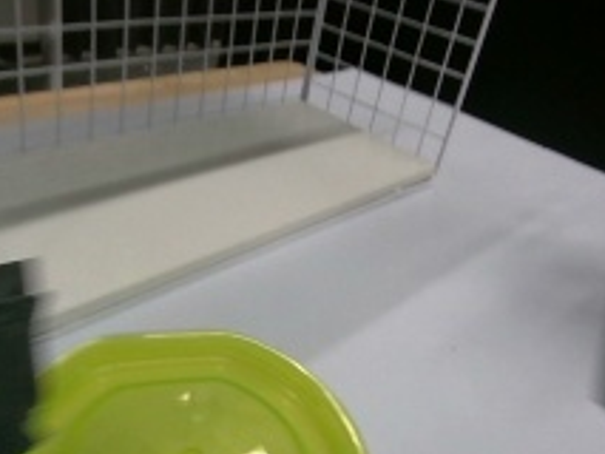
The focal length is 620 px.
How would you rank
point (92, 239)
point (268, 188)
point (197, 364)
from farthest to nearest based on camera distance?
point (268, 188) → point (92, 239) → point (197, 364)

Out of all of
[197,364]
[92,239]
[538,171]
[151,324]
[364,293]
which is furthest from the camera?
[538,171]

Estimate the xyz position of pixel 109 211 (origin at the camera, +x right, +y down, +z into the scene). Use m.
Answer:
(-0.115, -0.009, 0.361)

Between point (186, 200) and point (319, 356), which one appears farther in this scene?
point (186, 200)

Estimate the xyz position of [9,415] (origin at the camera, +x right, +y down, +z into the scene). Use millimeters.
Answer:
(-36, 23, 72)

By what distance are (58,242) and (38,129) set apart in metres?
0.152

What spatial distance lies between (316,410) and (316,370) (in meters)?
0.106

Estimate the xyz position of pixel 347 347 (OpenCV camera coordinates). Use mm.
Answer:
(23, 64, 322)

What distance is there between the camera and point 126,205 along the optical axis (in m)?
0.369

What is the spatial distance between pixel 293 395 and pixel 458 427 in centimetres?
12.4

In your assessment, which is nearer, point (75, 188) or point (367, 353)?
point (367, 353)

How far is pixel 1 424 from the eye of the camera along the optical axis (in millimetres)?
70

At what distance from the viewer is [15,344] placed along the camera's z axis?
0.073 meters

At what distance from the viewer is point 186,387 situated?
194mm

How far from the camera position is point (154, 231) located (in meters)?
0.355

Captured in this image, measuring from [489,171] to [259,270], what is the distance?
0.299 metres

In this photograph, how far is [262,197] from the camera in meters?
0.416

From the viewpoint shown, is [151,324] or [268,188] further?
[268,188]

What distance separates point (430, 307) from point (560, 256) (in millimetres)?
149

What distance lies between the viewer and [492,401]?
1.017 ft

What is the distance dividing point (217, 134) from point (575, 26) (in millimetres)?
526

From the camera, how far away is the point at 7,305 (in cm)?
7.3

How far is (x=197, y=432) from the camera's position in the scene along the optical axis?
0.590ft
